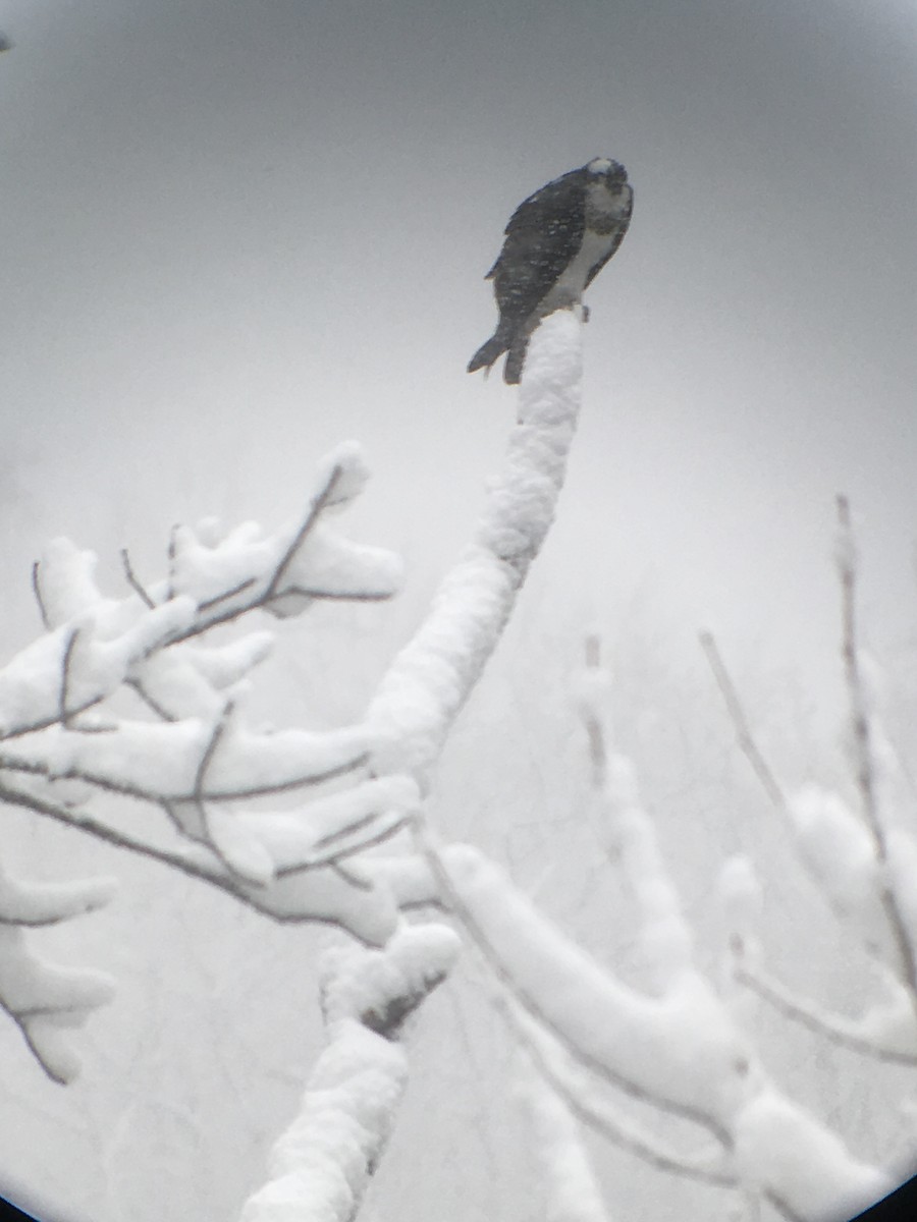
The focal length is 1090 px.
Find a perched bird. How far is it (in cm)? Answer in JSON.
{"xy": [554, 255], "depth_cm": 224.8}
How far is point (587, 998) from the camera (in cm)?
144.8
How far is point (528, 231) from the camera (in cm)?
230.5
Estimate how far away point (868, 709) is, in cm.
137.1
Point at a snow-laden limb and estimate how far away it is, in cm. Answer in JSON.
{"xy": [484, 560], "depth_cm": 200.2}
